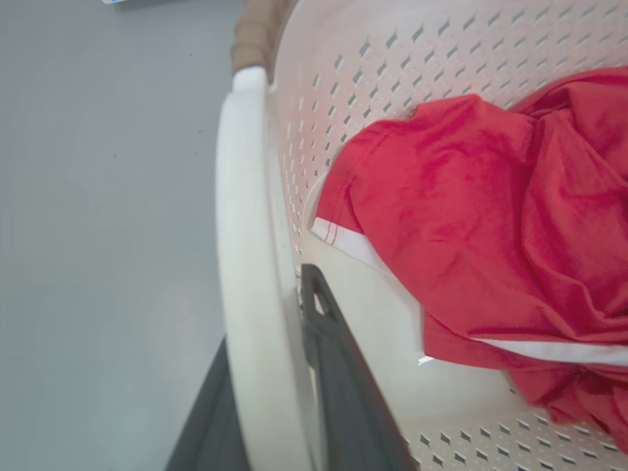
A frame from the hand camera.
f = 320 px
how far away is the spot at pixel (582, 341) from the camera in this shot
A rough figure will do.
Around 17 cm.
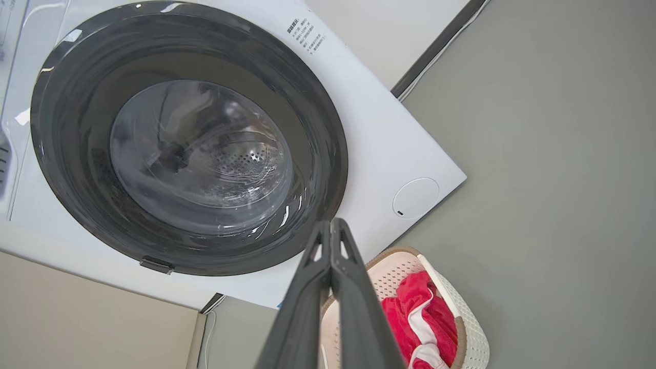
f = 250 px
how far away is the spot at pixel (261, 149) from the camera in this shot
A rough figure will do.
Around 50 cm.
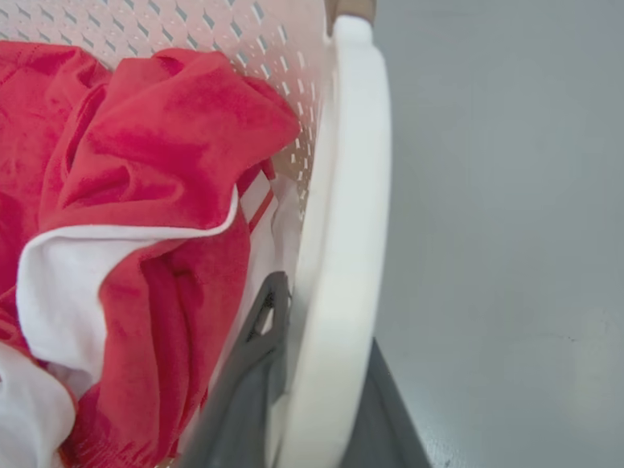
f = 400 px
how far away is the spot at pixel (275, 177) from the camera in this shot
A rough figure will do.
Around 18 cm.
